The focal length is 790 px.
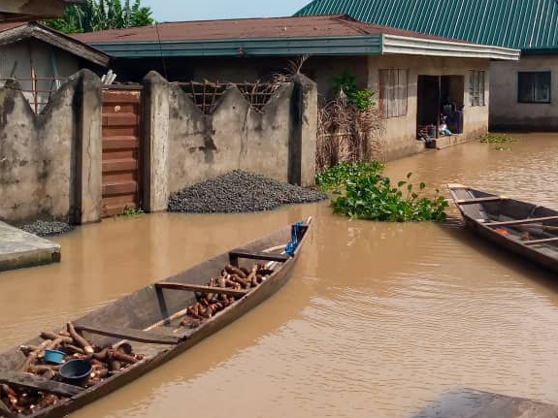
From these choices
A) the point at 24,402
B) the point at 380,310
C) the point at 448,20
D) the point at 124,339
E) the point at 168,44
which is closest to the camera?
the point at 24,402

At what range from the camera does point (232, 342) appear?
7318mm

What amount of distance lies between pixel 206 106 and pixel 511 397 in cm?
979

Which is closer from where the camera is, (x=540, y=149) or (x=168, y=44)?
(x=168, y=44)

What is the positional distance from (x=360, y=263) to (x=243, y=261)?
1870 mm

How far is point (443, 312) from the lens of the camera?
8392 mm

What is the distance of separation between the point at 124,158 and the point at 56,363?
653 centimetres

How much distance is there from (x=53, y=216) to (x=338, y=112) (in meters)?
7.41

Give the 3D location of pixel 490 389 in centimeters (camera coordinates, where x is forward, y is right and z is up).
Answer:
(644, 165, -140)

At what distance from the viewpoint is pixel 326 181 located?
1574 centimetres

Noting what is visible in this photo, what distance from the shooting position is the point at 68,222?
11.6 metres

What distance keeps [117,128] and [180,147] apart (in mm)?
1337

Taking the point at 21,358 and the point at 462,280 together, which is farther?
the point at 462,280

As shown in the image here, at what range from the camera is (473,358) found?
23.3 feet

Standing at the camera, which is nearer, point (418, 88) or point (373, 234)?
point (373, 234)

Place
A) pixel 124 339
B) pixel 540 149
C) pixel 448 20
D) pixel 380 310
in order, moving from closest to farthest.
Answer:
pixel 124 339, pixel 380 310, pixel 540 149, pixel 448 20

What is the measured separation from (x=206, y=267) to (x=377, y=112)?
1046cm

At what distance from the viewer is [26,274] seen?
29.5 ft

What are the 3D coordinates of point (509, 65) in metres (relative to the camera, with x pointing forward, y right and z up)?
(29.98, 8.67, 5.41)

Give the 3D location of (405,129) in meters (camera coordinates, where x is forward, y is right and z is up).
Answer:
(20.52, 3.24, 2.06)

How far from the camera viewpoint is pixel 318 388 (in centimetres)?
639

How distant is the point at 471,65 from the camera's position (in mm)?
25195

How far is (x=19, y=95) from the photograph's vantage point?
34.8ft
